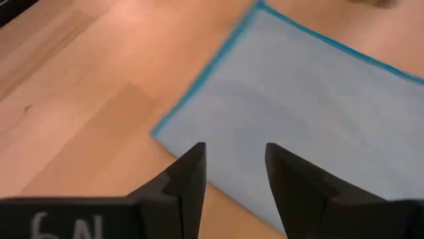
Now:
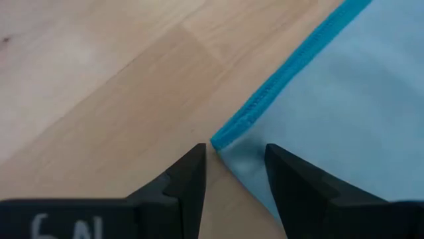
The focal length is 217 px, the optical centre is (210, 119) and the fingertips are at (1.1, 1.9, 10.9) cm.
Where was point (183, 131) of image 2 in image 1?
[132, 138]
